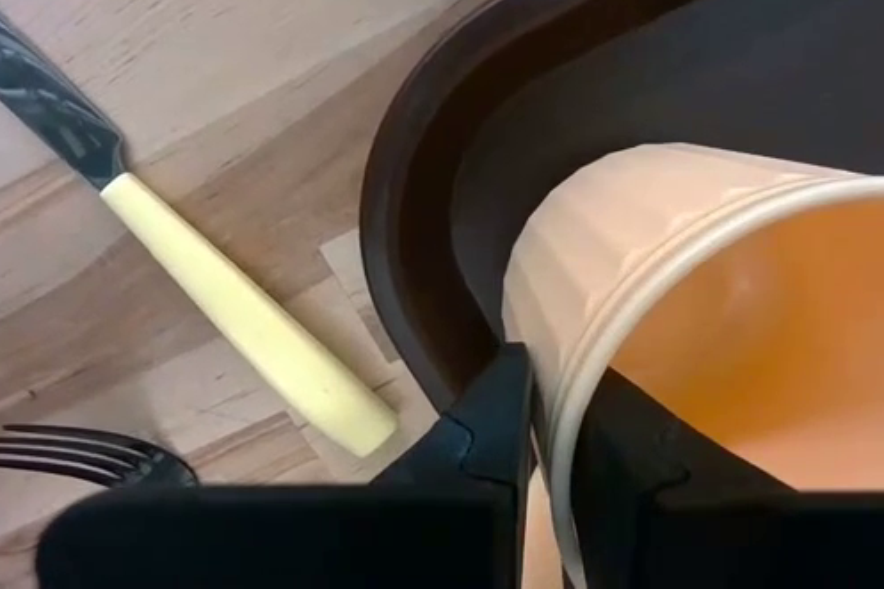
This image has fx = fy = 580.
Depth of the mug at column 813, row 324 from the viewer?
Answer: The mug at column 813, row 324 sits about 5.5 in away.
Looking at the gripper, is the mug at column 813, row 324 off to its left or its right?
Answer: I'd say right.
